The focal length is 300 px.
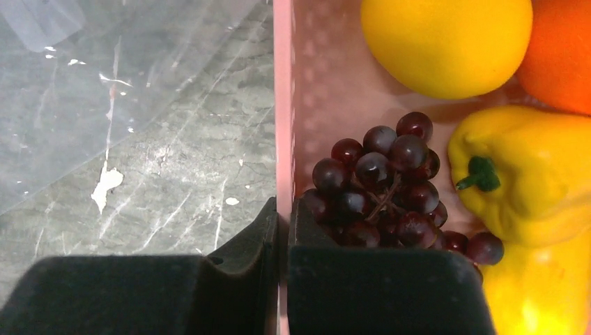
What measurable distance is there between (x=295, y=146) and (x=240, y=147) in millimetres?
36

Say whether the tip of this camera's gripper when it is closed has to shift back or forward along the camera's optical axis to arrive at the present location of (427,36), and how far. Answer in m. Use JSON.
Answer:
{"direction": "back", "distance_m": 0.019}

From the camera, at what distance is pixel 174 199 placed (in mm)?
204

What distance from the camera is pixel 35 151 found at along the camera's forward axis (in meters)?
0.189

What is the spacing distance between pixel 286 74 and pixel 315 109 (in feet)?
0.257

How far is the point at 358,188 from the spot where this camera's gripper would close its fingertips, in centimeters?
4.2

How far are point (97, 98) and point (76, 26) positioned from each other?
0.040 metres

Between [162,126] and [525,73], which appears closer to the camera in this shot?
[525,73]

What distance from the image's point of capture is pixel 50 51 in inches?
6.79

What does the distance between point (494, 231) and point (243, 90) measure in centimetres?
16.5

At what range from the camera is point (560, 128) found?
0.447 ft

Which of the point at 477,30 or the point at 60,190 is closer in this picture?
the point at 477,30

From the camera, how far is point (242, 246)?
0.085 m

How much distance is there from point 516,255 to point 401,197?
2.64 inches

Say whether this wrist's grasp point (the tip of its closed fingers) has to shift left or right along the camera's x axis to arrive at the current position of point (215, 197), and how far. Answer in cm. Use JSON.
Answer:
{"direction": "left", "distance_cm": 5.3}

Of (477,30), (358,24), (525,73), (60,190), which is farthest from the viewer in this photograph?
(60,190)

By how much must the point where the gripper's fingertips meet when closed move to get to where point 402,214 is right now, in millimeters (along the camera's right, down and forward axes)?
(61, 7, 14)

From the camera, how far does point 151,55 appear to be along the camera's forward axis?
17.6cm

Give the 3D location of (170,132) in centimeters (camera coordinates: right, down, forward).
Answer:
(-8.2, -2.1, 19.0)

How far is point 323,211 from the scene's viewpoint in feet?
0.529

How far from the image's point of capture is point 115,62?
176mm

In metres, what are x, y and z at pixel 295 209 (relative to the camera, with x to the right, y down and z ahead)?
(-0.002, 0.017, 0.120)

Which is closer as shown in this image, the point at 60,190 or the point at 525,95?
the point at 525,95

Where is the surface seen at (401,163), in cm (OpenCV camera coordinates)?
(5.3, -0.1, 16.1)

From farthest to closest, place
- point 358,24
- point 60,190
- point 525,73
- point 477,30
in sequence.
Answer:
1. point 60,190
2. point 358,24
3. point 525,73
4. point 477,30

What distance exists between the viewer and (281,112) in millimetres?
110
